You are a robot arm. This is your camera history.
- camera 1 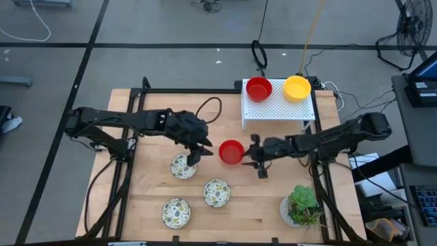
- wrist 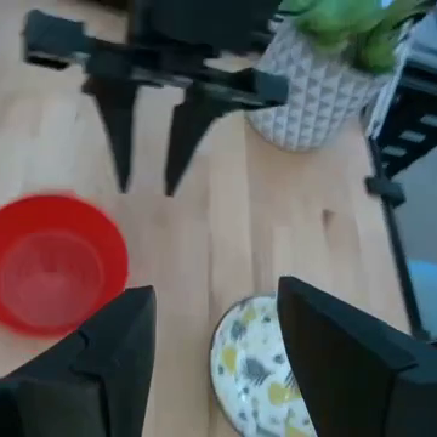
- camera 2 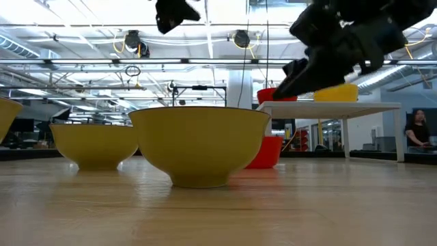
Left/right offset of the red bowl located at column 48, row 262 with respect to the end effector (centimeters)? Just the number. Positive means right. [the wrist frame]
-12.1
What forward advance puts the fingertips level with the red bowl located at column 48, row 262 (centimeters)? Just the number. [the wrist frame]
20.8
